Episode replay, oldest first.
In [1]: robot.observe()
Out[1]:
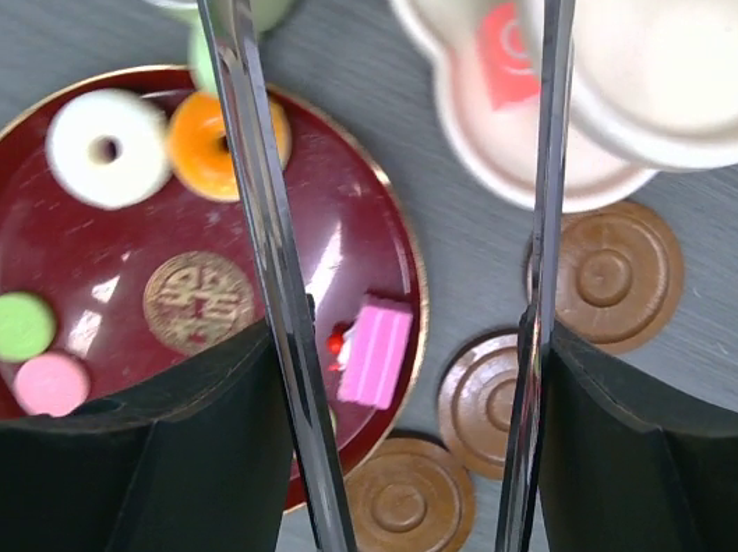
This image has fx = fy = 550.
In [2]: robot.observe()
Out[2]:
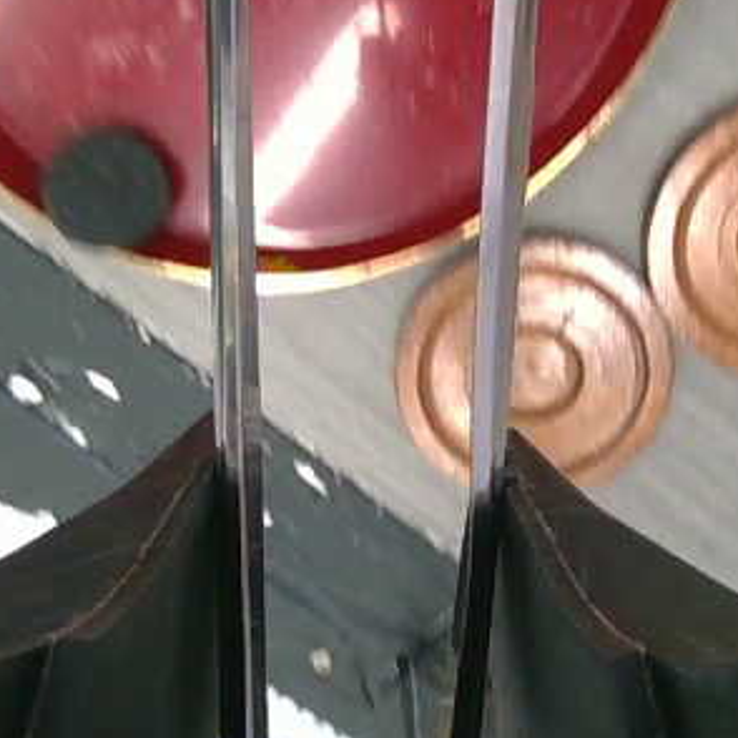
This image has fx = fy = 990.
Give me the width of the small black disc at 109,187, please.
About 1.8 in, judging by the image.
